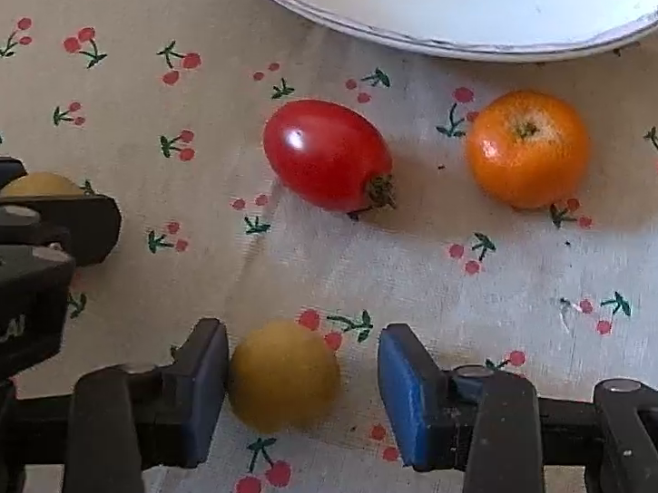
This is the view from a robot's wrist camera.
Looking at this photo, which side of the red tomato located at [327, 154] holds the orange located at [528, 148], right or left?
Answer: right
To narrow the gap between the orange located at [528, 148] and the red tomato located at [327, 154] by nudging only the red tomato located at [327, 154], which side of the red tomato located at [327, 154] do you touch, right or left, in the camera's view?
Answer: left
